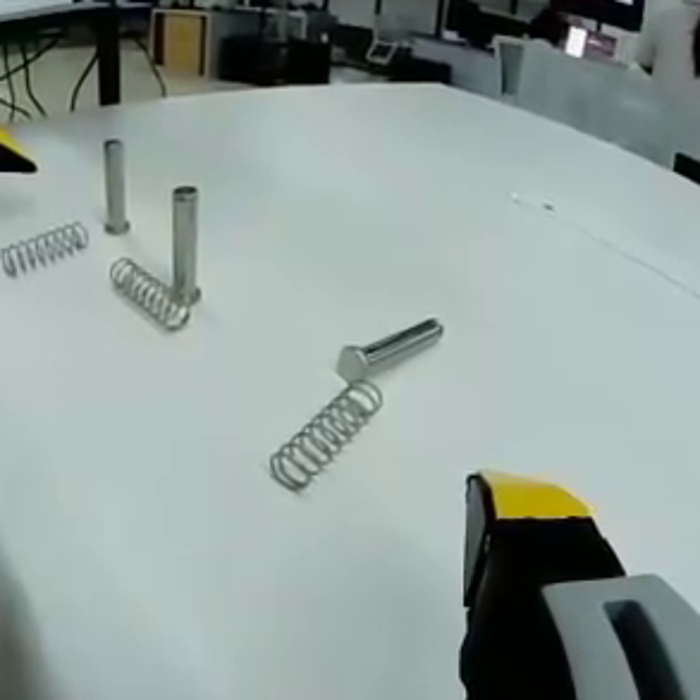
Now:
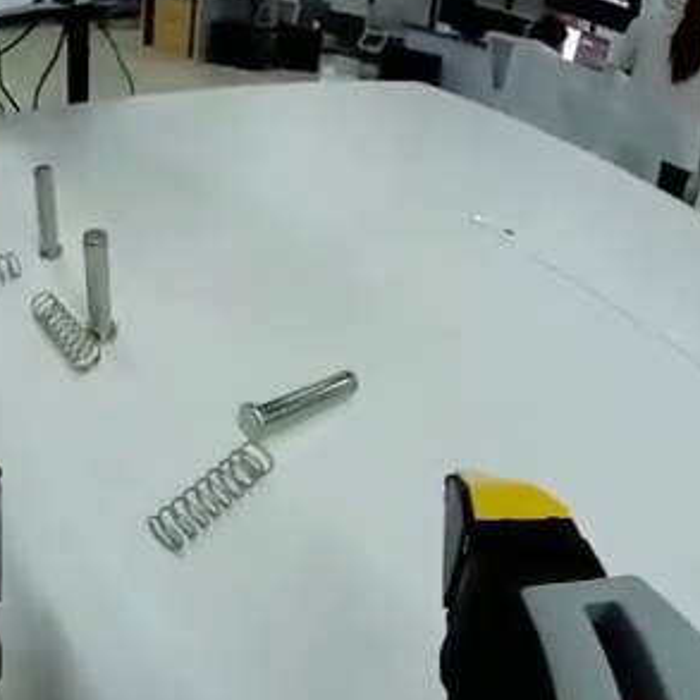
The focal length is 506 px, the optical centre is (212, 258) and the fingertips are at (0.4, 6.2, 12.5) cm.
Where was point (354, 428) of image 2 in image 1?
[441, 377]
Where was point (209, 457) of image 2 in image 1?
[314, 402]
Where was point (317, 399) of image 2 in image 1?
[412, 343]
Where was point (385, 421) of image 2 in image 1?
[465, 374]
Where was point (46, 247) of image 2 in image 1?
[113, 222]
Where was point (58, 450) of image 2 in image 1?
[149, 408]
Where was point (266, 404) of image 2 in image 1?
[367, 346]
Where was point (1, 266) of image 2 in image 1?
[68, 235]
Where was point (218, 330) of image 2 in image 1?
[300, 291]
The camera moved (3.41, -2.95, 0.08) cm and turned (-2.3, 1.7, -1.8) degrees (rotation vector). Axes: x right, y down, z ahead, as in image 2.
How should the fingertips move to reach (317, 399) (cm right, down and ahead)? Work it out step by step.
In image 1: (412, 343)
Lens distortion: too large to triangulate
Estimated depth ≈ 21.8 cm
Right of the camera ≈ 4.7 cm
Down from the camera ≈ 6.3 cm
From the fingertips = (right, down, depth) - fingertips = (4.7, 6.3, 21.8) - (0.4, 6.2, 12.5) = (4.3, 0.1, 9.3) cm
Is that point where the fingertips would close? no
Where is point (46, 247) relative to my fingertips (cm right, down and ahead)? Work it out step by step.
In image 1: (113, 222)
Lens distortion: too large to triangulate
Estimated depth ≈ 30.8 cm
Right of the camera ≈ -10.5 cm
Down from the camera ≈ -0.7 cm
From the fingertips = (right, down, depth) - fingertips = (-10.5, -0.7, 30.8) - (0.4, 6.2, 12.5) = (-10.9, -6.9, 18.3) cm
Is that point where the fingertips would close? no
